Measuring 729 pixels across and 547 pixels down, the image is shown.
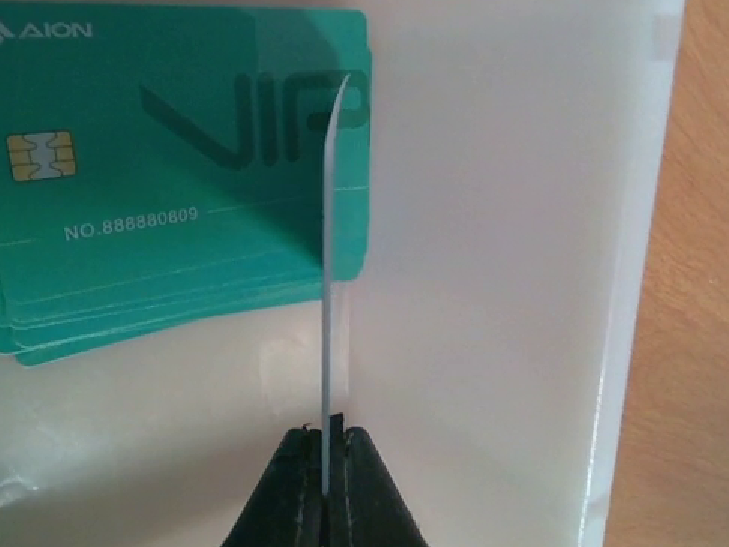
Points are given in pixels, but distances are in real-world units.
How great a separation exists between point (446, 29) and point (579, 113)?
3.6 cm

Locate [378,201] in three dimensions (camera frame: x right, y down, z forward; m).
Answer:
(0.003, -0.018, 0.149)

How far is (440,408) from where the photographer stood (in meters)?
0.146

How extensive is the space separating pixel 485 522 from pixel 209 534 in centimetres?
7.5

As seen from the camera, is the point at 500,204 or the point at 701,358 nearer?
the point at 500,204

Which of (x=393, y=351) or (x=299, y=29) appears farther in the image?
(x=393, y=351)

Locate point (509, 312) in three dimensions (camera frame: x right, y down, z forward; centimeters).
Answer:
(2.9, 0.8, 12.2)

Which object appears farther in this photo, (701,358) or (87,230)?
(701,358)

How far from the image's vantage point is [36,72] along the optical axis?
0.322 ft

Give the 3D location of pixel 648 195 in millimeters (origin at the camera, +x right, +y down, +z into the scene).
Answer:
(48, -13, 102)

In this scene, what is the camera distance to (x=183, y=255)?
0.410 feet

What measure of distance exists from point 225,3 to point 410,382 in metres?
0.101

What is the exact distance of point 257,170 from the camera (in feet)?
0.423

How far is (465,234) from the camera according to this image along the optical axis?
0.127m

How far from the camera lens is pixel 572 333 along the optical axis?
0.364 feet

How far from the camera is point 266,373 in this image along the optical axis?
0.159m

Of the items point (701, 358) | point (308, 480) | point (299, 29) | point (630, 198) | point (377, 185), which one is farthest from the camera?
point (701, 358)

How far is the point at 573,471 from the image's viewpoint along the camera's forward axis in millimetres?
118

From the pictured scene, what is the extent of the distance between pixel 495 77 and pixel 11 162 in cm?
9.1

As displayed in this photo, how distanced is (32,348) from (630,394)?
26.2cm

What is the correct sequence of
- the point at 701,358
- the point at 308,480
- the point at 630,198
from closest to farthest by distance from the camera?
the point at 308,480 < the point at 630,198 < the point at 701,358

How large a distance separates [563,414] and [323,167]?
0.244 feet

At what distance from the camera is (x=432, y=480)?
154mm
